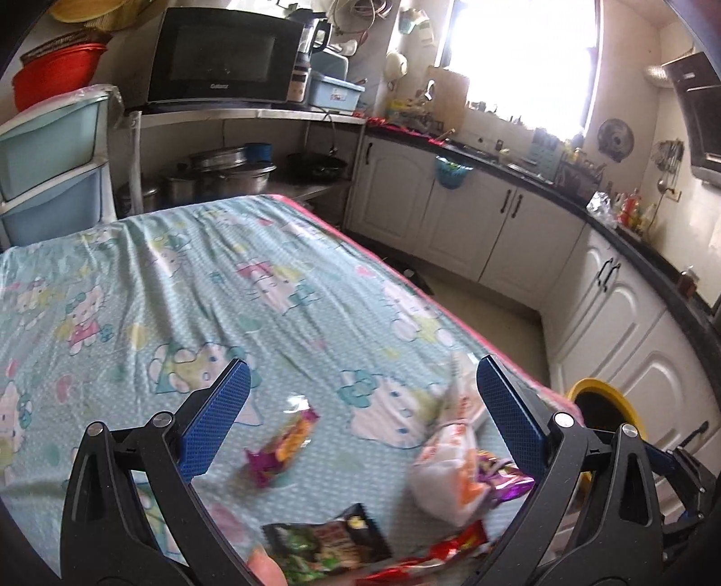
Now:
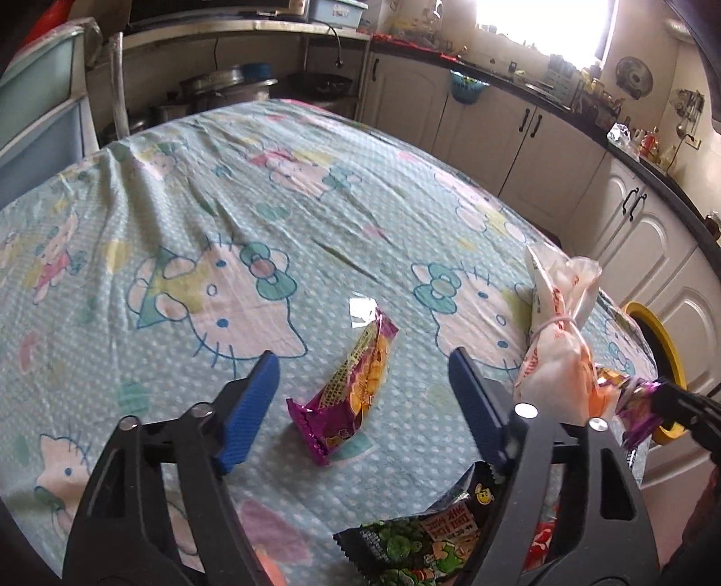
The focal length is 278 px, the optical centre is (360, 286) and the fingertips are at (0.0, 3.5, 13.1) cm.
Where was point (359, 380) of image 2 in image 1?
[285, 443]
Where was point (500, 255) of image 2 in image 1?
[422, 360]
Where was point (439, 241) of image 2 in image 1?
[368, 352]
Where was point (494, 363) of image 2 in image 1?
[391, 443]
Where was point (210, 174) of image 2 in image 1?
[208, 280]
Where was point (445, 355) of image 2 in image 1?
[353, 435]
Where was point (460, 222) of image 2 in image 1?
[392, 333]
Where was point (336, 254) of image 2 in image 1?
[289, 361]
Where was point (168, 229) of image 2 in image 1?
[177, 325]
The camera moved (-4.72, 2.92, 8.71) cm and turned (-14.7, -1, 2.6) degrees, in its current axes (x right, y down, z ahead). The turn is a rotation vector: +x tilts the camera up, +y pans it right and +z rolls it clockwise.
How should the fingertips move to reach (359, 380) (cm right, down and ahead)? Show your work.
In image 1: (285, 443)
Lens distortion: too large to triangulate
Depth by eye ≈ 11.2 cm
Right of the camera = (x − centre x) × depth ÷ focal length = (359 − 360) × 11.2 ÷ 278 = 0.0 cm
Down from the camera = (y − centre y) × depth ÷ focal length = (380 − 286) × 11.2 ÷ 278 = 3.8 cm
Offset = (right, down, depth) − fingertips = (0.0, 3.8, 11.2) − (0.0, 3.5, 13.1) = (0.0, 0.3, -1.9) cm
Between the fingers? yes
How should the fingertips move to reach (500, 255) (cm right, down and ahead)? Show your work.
In image 1: (422, 360)
Lens distortion: too large to triangulate
Depth by eye ≈ 22.2 cm
Right of the camera ≈ 12.4 cm
Down from the camera ≈ -2.8 cm
Offset = (right, down, depth) − fingertips = (12.4, -2.8, 22.2) − (0.0, 3.5, 13.1) = (12.4, -6.3, 9.1) cm
Between the fingers? no
